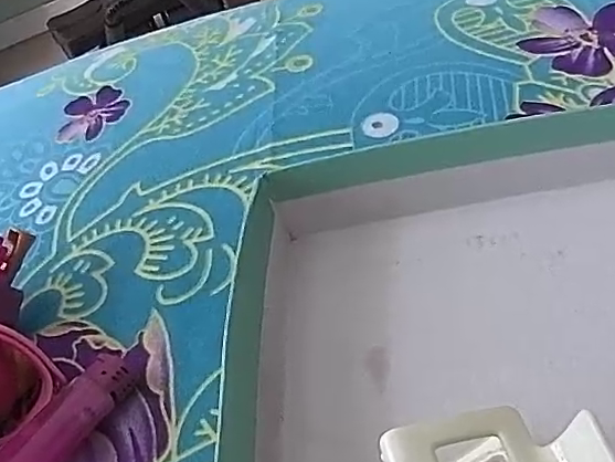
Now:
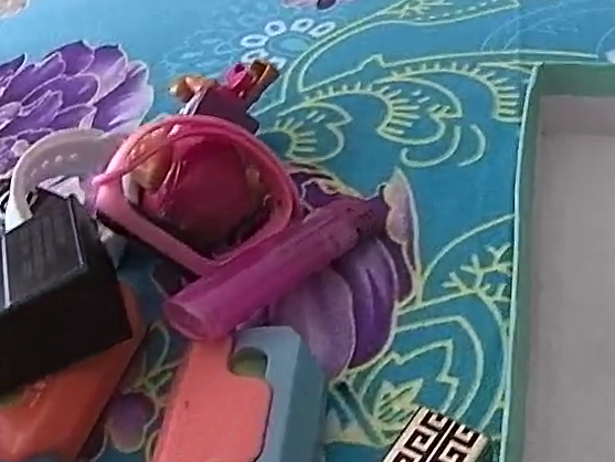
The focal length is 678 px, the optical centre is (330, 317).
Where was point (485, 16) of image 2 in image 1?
[241, 110]
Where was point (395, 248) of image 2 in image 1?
[154, 399]
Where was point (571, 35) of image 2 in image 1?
[325, 112]
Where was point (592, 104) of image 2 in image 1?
[335, 197]
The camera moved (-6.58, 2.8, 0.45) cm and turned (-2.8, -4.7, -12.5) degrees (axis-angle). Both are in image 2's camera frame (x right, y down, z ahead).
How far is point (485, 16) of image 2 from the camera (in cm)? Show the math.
In image 1: (241, 110)
Lens distortion: too large to triangulate
Depth by eye ≈ 28.7 cm
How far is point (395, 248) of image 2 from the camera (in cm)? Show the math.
In image 1: (154, 399)
Lens distortion: small
With the camera's turn undone = (154, 399) rotated by (2.8, 4.7, 12.5) degrees = (203, 331)
Shift in x = 203 − 395 = -192 px
Pixels from centre = 203 − 330 = -127 px
Depth = (focal length × move right − pixels from centre × move ahead) ÷ shift = (678 × (-6.58) − (-127) × 0.45) ÷ (-192) = (-4461.24 − (-57.15)) ÷ (-192) = -4404.09 ÷ (-192) = 22.9 cm
